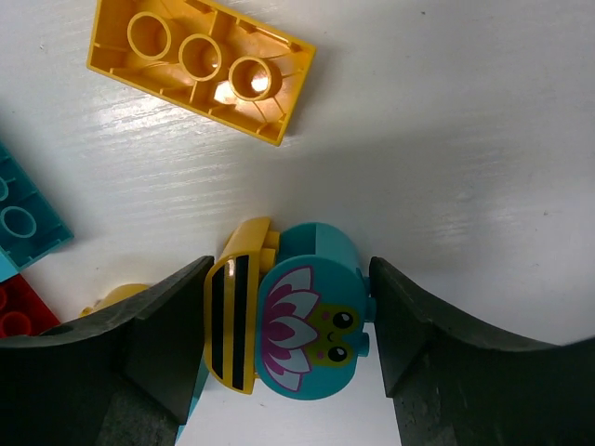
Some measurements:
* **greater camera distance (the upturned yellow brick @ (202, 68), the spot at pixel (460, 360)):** upturned yellow brick @ (202, 68)
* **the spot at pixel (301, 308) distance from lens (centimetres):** 11.3
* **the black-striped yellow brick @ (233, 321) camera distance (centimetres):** 11.6
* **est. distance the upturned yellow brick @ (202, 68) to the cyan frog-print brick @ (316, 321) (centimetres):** 9.0
